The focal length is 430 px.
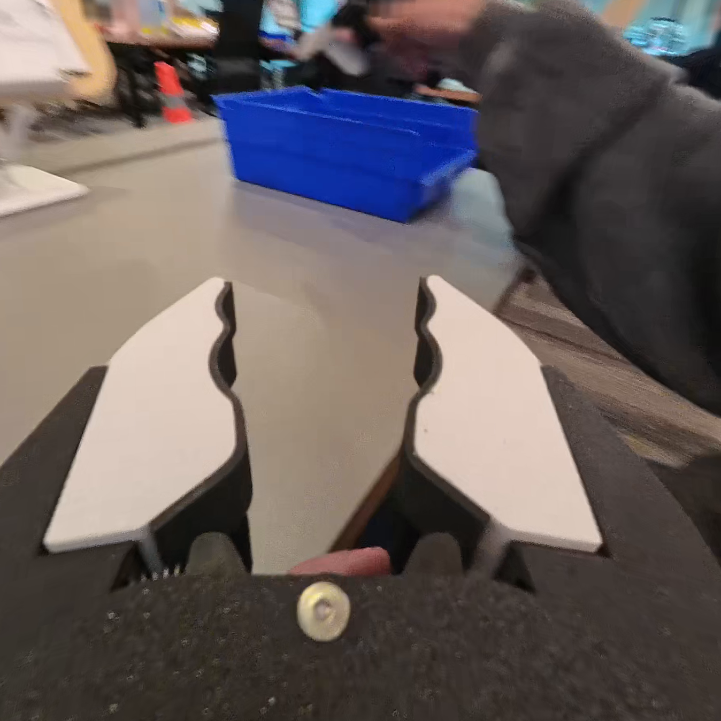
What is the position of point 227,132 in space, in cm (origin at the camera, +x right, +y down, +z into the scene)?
(-17.9, -30.5, 52.6)

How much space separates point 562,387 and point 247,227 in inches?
16.71

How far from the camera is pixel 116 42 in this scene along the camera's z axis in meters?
2.313

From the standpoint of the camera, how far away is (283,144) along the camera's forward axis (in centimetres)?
49.5

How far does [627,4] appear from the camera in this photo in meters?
1.944

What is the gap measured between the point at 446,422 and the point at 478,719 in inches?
1.63

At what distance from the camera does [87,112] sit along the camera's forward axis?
397.3 centimetres

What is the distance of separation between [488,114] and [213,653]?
1.303ft

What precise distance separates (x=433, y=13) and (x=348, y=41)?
8.6 centimetres

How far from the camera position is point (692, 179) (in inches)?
11.36

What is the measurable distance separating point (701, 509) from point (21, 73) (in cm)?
64.7

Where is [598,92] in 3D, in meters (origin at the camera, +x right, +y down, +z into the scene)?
(0.169, -0.195, 0.302)

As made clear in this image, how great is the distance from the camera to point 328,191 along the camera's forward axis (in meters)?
0.509

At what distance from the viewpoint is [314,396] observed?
26.4cm

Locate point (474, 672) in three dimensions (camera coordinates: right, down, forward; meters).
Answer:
(0.011, 0.031, 0.050)

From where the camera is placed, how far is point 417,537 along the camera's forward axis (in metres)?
0.250

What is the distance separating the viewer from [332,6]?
167.96 inches

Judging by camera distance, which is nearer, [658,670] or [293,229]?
[658,670]

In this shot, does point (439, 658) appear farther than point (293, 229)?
No

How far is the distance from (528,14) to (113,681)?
0.432 meters
